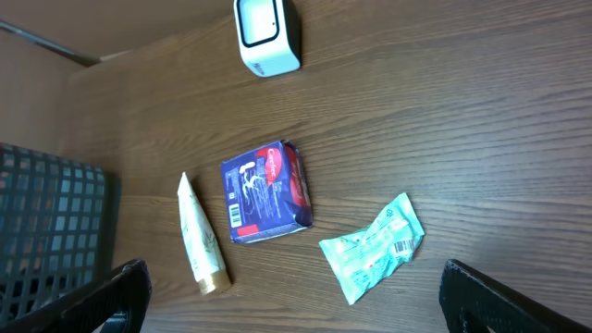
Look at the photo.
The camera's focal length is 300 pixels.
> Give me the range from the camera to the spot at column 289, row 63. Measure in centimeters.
48.9
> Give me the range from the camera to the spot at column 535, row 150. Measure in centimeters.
32.9
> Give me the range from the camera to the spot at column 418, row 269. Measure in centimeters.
36.6
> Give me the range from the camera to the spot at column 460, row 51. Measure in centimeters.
38.4
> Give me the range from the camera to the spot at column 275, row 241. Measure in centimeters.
47.1
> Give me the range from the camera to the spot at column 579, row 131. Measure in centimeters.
31.3
